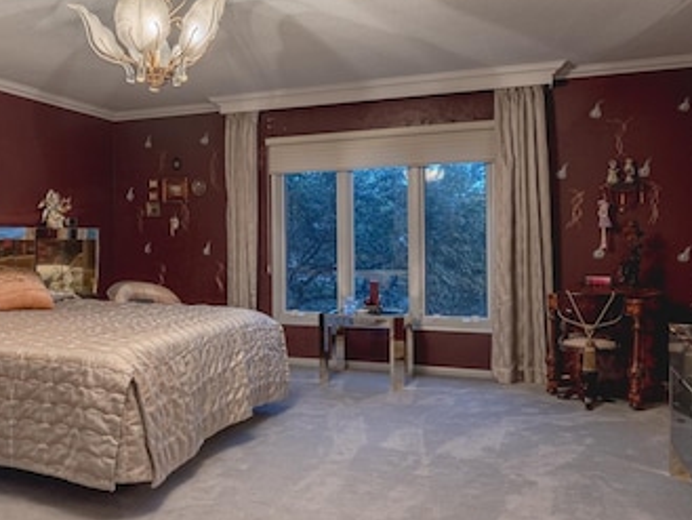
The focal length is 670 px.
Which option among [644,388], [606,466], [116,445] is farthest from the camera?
[644,388]

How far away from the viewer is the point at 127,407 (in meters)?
3.04

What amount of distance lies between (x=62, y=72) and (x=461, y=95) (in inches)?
129

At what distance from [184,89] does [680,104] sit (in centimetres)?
409

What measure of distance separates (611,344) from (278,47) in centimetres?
310

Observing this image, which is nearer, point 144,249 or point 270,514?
point 270,514

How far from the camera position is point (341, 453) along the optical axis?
3.84m

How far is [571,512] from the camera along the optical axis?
3099 mm

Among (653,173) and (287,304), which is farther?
(287,304)

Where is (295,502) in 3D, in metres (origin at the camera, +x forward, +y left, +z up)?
(3.17, 0.24, -1.12)

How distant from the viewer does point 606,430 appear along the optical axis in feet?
14.2

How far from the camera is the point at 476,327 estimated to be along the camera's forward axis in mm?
5808

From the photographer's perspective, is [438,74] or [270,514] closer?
[270,514]

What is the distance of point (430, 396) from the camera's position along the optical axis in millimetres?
5121

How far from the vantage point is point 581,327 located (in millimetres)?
5064

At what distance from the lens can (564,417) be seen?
15.1ft

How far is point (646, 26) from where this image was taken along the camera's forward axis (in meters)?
4.33

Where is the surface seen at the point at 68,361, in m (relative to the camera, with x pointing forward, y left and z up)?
(3.11, 1.32, -0.47)

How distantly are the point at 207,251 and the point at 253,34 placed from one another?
109 inches

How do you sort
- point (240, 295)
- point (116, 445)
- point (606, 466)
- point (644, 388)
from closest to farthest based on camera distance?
point (116, 445)
point (606, 466)
point (644, 388)
point (240, 295)

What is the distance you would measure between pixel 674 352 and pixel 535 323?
2.03m

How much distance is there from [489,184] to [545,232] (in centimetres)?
64

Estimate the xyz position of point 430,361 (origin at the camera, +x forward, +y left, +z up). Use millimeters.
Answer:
(5958, -719, -866)
